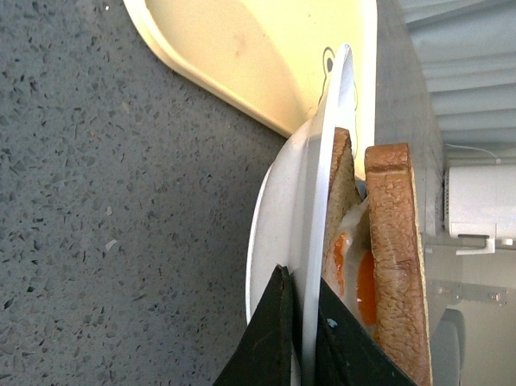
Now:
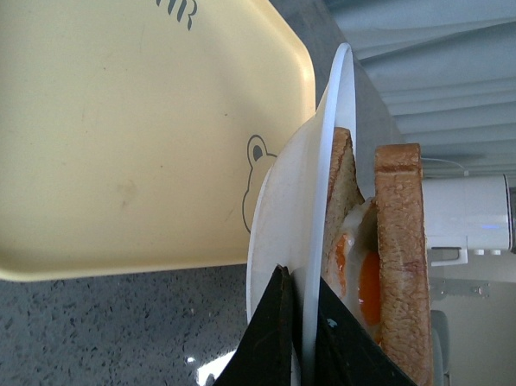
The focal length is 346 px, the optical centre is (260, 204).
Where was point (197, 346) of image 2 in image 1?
hidden
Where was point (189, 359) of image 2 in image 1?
hidden
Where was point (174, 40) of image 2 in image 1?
out of view
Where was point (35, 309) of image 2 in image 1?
[174, 115]
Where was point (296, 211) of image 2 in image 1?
moved
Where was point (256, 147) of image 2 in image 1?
[329, 59]
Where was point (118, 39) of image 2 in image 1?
out of view
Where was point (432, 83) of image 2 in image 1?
[478, 51]
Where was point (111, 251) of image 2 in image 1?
[228, 90]
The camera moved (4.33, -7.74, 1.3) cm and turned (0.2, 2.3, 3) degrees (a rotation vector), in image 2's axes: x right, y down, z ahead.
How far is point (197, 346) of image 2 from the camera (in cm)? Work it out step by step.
Same point in image 1: hidden, so can't triangulate
Estimated depth ~ 20.7 cm
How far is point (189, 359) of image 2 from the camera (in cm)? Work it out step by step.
Same point in image 1: hidden, so can't triangulate
Estimated depth ~ 20.1 cm
